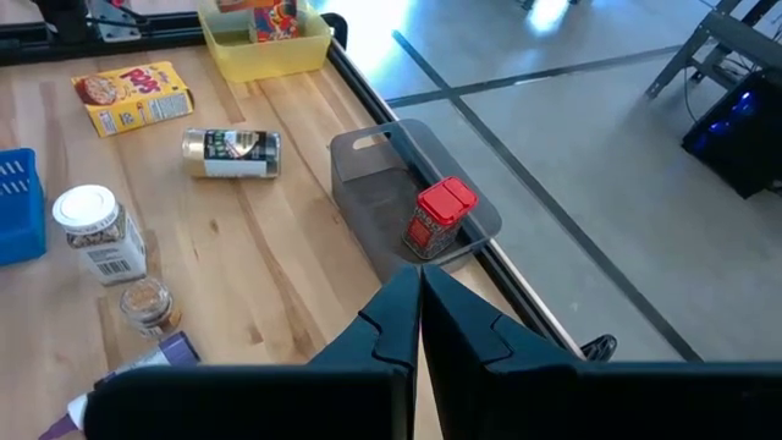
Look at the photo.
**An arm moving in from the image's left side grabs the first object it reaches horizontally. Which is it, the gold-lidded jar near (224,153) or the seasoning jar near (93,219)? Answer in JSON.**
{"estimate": "the seasoning jar"}

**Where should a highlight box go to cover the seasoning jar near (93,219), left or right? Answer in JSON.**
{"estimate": "left"}

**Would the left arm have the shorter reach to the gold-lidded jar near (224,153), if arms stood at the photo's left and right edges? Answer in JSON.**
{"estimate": "yes"}

